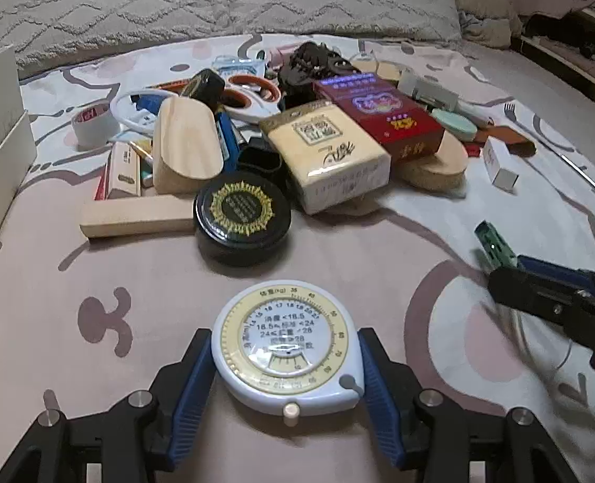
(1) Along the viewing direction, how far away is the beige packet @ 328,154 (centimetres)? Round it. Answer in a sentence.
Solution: The depth of the beige packet @ 328,154 is 17 centimetres.
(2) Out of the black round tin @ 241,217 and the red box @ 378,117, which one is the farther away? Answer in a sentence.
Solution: Between the black round tin @ 241,217 and the red box @ 378,117, the greater distance from the camera belongs to the red box.
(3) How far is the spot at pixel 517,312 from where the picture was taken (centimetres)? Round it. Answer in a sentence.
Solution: From where the picture was taken, the spot at pixel 517,312 is about 15 centimetres away.
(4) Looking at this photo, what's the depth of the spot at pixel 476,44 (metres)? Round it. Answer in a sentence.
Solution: The estimated depth of the spot at pixel 476,44 from the camera is 0.87 metres.
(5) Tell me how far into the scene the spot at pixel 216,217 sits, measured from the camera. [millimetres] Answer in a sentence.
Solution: The spot at pixel 216,217 has a depth from the camera of 151 millimetres.
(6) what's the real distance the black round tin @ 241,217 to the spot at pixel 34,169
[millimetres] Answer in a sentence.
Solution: Taking depth into account, the black round tin @ 241,217 and the spot at pixel 34,169 are 227 millimetres apart.
